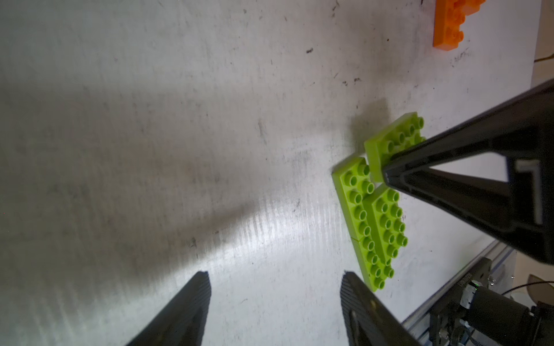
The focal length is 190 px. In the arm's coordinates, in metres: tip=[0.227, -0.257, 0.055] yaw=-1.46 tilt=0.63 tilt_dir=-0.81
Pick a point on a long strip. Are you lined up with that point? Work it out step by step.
Long strip: pixel (356, 221)
Where the gripper would land if lowered straight down: (245, 247)
Offset right in the image ≈ 0.096 m
Offset up in the image ≈ 0.002 m
Image right, in the arm's axes = (cos(yaw), sin(yaw)) = (cos(-1.46), sin(-1.46)) = (0.111, -0.994)
Image up, in the arm's axes = (-sin(yaw), cos(yaw)) = (0.994, 0.111)
Move = offset right * image right + offset up * image up = 0.096 * (0.111, -0.994) + 0.002 * (0.994, 0.111) = (0.013, -0.095) m
Goal = tip + move = (0.227, -0.257) + (0.013, -0.095) = (0.240, -0.352) m
Length of the move = sqrt(0.013^2 + (-0.095)^2) = 0.096 m
Lined up (within 0.02 m)? 0.096 >= 0.02, so no
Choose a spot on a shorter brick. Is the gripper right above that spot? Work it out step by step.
Shorter brick: pixel (387, 227)
Where the gripper would land if lowered straight down: (245, 247)
Offset right in the image ≈ 0.121 m
Offset up in the image ≈ -0.003 m
Image right, in the arm's axes = (cos(yaw), sin(yaw)) = (cos(-1.46), sin(-1.46)) = (0.111, -0.994)
Image up, in the arm's axes = (-sin(yaw), cos(yaw)) = (0.994, 0.111)
Move = offset right * image right + offset up * image up = 0.121 * (0.111, -0.994) + (-0.003) * (0.994, 0.111) = (0.010, -0.121) m
Goal = tip + move = (0.227, -0.257) + (0.010, -0.121) = (0.237, -0.378) m
Length of the move = sqrt(0.010^2 + (-0.121)^2) = 0.121 m
Lined up (within 0.02 m)? 0.121 >= 0.02, so no
